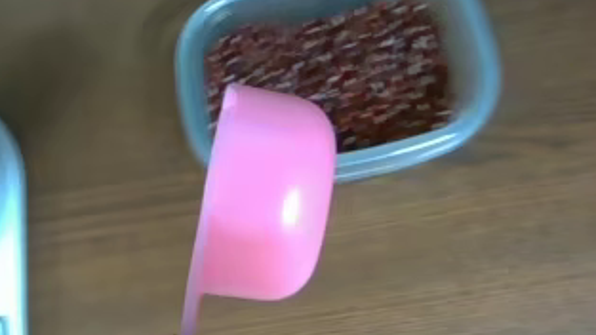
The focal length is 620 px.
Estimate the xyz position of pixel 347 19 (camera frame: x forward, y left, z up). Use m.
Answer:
(0.373, -0.028, 0.087)

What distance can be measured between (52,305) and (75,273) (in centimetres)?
2.5

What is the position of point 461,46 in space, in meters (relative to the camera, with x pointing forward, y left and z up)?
(0.346, -0.085, 0.064)

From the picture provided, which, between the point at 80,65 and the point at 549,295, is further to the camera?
the point at 80,65

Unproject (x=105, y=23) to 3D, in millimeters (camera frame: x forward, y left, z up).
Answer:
(435, 141, 105)

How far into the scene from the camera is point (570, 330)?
362mm

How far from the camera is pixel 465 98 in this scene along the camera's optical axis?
336 millimetres

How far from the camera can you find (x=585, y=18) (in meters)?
0.415

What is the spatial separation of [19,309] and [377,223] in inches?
8.83

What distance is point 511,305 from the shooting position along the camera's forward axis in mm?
367

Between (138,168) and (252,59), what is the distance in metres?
0.109

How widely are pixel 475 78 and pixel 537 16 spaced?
11.5 cm

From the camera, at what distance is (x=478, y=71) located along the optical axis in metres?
0.329

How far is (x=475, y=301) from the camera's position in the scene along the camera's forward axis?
1.207 ft

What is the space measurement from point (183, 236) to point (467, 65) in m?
0.192

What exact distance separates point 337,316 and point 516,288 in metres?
0.100

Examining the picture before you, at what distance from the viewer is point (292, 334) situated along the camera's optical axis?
367 millimetres

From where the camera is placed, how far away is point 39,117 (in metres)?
0.416

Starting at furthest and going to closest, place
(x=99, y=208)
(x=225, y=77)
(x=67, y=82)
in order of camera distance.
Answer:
(x=67, y=82)
(x=99, y=208)
(x=225, y=77)

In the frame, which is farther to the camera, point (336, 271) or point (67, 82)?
point (67, 82)

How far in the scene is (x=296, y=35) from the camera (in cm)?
37.0

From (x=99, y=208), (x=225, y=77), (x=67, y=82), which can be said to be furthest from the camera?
(x=67, y=82)
